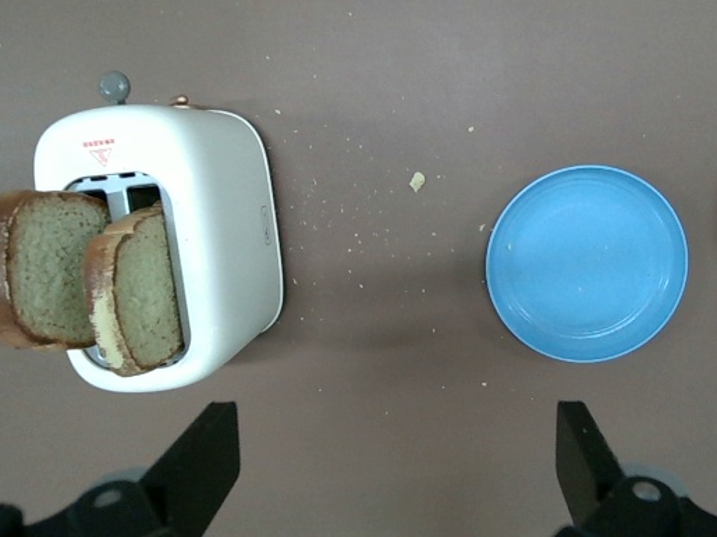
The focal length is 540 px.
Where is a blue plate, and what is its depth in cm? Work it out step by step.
Location: (588, 251)
Endpoints: (486, 263), (687, 263)
Size in pixels = 687 − 486 = 201 px
True size ≈ 19.8 cm
Distance = focal length × true size / size in pixels = 540 × 19.8 / 201 = 53.2 cm
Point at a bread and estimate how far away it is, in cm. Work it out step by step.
Location: (36, 231)
Endpoints: (41, 348), (46, 192)
Size in pixels = √((46 − 41)² + (348 − 192)²) = 156 px
True size ≈ 10.1 cm
Distance = focal length × true size / size in pixels = 540 × 10.1 / 156 = 35.0 cm
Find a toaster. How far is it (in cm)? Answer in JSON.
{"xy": [188, 157], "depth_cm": 40.2}
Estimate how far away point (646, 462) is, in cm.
57.7
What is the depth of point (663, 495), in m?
0.101
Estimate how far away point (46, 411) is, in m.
0.595
